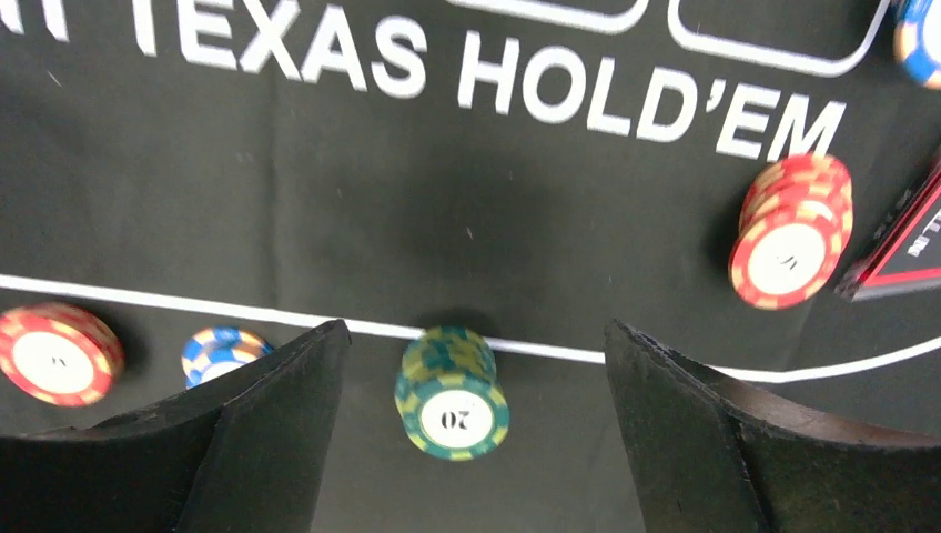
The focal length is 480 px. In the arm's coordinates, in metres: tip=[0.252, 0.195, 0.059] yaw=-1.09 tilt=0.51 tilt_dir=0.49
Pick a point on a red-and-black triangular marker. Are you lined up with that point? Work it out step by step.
Red-and-black triangular marker: at (900, 269)
Going straight down, the gripper lands at: (474, 299)
Gap right in the picture ≈ 0.169 m
Gap up in the picture ≈ 0.015 m
Picture right, in the arm's axes = (cos(yaw), sin(yaw)) = (cos(-1.09), sin(-1.09)) = (0.462, -0.887)
Picture up, in the arm's axes = (-sin(yaw), cos(yaw)) = (0.887, 0.462)
Move = gap right × picture right + gap up × picture up = 0.169 × (0.462, -0.887) + 0.015 × (0.887, 0.462) = (0.091, -0.143) m
Target = tip + move = (0.252, 0.195) + (0.091, -0.143) = (0.343, 0.052) m
Length of the move = √(0.091² + (-0.143)²) = 0.169 m
Lined up (within 0.02 m)? 0.169 ≥ 0.02, so no
